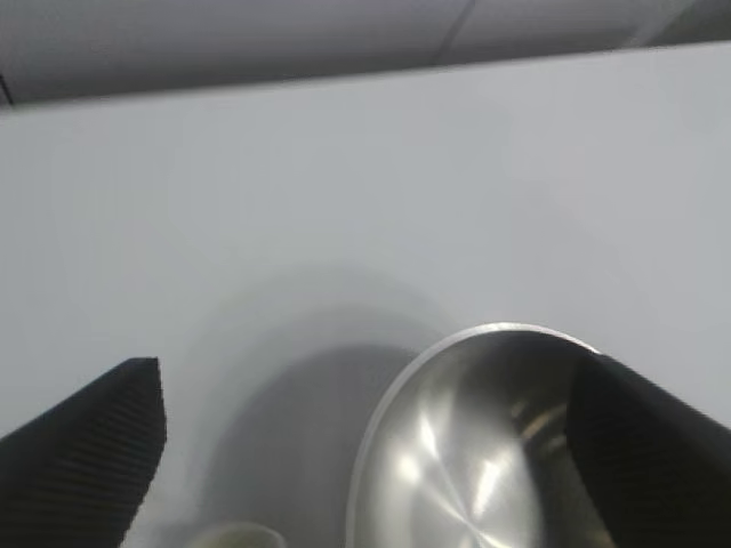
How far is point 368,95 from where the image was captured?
18.48 inches

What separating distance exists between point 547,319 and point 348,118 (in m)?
0.220

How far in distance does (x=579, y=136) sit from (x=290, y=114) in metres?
0.267

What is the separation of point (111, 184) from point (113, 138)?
32mm

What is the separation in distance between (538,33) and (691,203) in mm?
245

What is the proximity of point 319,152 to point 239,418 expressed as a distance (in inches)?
7.75

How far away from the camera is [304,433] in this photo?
37.5 centimetres

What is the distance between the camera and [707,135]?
1.960ft

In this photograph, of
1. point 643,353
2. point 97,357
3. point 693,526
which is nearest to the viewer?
point 693,526

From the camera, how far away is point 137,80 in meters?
0.504

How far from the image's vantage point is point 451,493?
38.2 cm

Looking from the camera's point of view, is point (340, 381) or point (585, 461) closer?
point (585, 461)

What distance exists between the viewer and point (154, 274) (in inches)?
14.76

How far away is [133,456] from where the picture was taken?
0.357 feet

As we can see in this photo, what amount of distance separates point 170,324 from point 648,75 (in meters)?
0.514

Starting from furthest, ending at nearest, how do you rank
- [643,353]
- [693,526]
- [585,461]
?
1. [643,353]
2. [585,461]
3. [693,526]

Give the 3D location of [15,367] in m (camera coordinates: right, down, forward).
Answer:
(-0.202, 0.061, 0.336)

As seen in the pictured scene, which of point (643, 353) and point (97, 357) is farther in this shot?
point (643, 353)

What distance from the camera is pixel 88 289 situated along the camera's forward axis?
0.359m

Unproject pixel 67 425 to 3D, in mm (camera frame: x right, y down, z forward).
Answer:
(-47, 25, 91)

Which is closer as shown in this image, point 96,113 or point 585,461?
point 585,461

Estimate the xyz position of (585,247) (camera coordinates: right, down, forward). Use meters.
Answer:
(0.178, -0.010, 0.497)

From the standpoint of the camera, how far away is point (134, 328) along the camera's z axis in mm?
362
